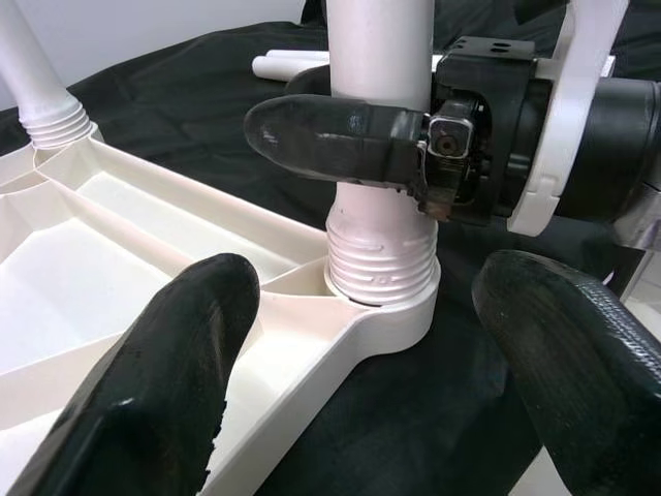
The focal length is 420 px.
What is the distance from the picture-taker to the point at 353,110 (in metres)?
0.13

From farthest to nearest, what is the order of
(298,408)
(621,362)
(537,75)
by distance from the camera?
(298,408), (537,75), (621,362)

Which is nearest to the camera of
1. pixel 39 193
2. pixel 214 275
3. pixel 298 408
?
pixel 214 275

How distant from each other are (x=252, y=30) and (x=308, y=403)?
62.5 cm

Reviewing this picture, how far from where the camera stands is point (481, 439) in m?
0.19

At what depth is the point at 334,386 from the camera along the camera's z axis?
0.19m

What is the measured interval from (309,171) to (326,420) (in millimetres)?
119

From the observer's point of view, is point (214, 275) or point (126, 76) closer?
point (214, 275)

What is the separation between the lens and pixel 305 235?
0.23 metres

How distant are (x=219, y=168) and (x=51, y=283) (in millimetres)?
164

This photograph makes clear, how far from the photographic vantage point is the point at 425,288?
0.631 feet

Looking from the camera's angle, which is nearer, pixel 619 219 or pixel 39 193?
pixel 619 219

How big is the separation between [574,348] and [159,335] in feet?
0.22

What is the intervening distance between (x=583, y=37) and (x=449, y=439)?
0.531ft

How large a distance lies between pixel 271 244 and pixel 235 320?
0.17 m

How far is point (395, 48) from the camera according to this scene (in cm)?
12.6

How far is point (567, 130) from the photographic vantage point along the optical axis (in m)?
0.11

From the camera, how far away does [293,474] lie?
177 millimetres

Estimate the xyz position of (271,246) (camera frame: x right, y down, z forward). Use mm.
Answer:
(-39, -1, 257)

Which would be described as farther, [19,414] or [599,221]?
[19,414]

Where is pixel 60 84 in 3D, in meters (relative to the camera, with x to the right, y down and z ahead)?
(-0.213, -0.127, 0.320)

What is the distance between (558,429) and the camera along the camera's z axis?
0.07m

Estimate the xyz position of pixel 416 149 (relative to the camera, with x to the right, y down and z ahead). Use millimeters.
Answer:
(24, -29, 122)
